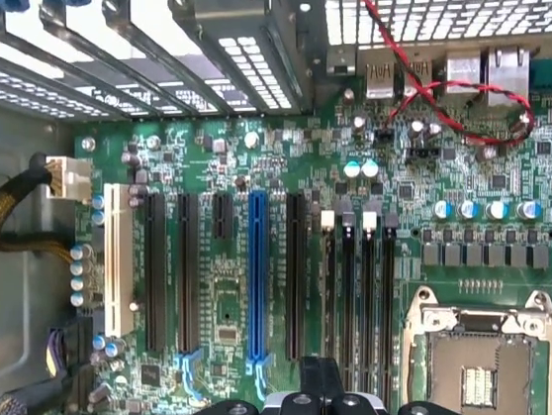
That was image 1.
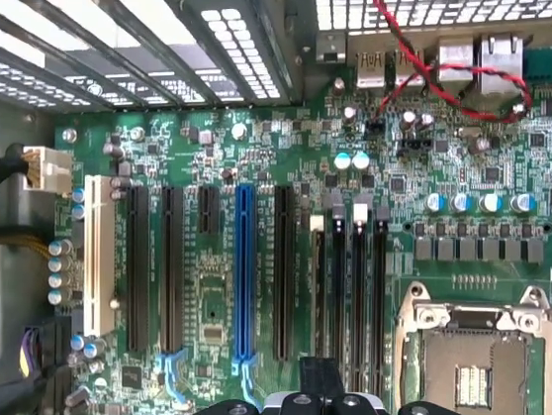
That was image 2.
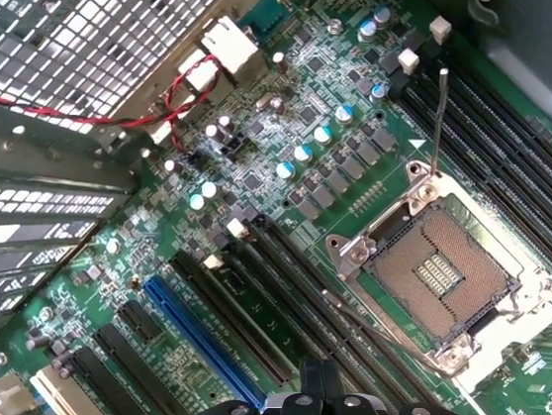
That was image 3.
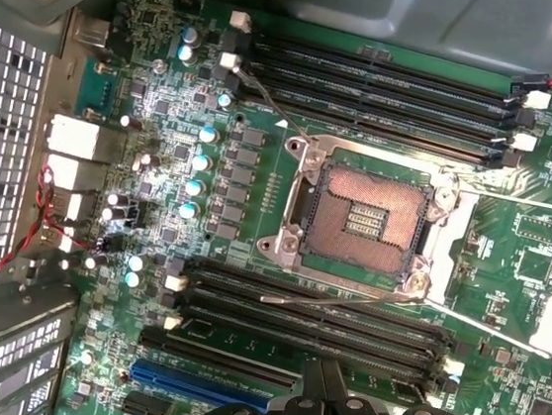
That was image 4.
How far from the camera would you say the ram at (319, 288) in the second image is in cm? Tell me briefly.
Looks like 20.1 cm.
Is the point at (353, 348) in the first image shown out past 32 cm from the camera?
no
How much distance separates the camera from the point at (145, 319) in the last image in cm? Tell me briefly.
About 22.3 cm from the camera.
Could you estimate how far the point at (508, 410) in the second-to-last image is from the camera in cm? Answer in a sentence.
It's 18.8 cm away.
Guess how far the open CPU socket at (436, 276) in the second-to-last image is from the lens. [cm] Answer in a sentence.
The depth is 19.5 cm.
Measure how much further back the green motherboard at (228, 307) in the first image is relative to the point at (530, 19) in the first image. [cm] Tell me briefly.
7.4 cm.
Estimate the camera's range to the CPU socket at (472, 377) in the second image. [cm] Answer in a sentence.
That's 18.7 cm.
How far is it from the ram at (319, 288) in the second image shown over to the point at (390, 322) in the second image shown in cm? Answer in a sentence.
My estimate is 4.0 cm.
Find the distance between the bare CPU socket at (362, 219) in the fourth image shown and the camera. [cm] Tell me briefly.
20.8 cm.
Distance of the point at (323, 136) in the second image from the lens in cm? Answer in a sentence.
It's 20.6 cm away.
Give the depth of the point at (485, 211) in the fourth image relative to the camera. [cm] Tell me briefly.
20.1 cm, roughly.
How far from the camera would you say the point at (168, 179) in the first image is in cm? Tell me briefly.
Around 22.8 cm.
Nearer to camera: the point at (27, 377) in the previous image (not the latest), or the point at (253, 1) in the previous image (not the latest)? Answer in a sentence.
The point at (253, 1) in the previous image (not the latest) is closer to the camera.
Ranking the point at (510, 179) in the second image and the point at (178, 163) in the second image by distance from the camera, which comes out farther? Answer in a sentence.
The point at (178, 163) in the second image is further.
